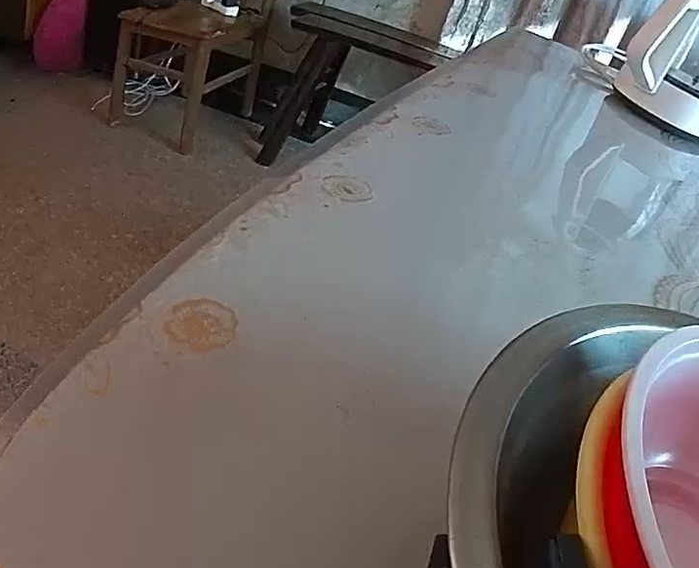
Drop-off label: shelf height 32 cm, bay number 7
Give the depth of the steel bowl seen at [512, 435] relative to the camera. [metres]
0.124 metres

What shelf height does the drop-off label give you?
The label gives a shelf height of 32 cm.

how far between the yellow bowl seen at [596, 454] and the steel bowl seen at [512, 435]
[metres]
0.019 metres

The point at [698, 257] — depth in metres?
0.346 metres

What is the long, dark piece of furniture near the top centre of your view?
It is a dark wooden bench.

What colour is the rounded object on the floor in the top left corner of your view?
Bright pink

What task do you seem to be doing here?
Stacking or nesting bowls

